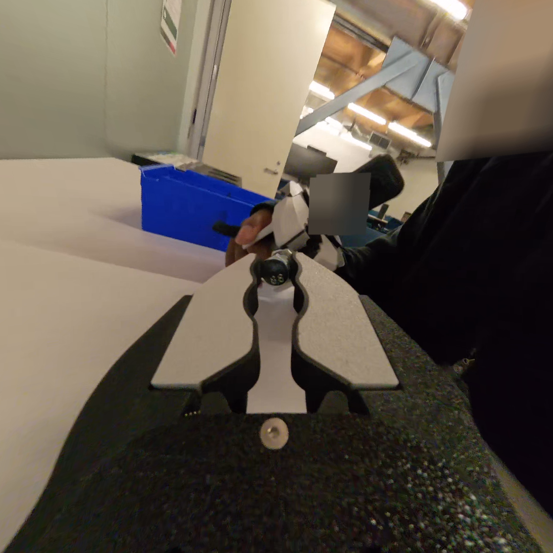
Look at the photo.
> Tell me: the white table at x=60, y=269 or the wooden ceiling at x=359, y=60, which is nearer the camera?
Pretty sure it's the white table.
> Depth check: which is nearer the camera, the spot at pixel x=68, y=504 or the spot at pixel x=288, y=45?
The spot at pixel x=68, y=504, it seems.
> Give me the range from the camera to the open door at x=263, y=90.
Its depth is about 2.368 m.
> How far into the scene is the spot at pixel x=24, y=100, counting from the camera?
Its depth is about 0.503 m.
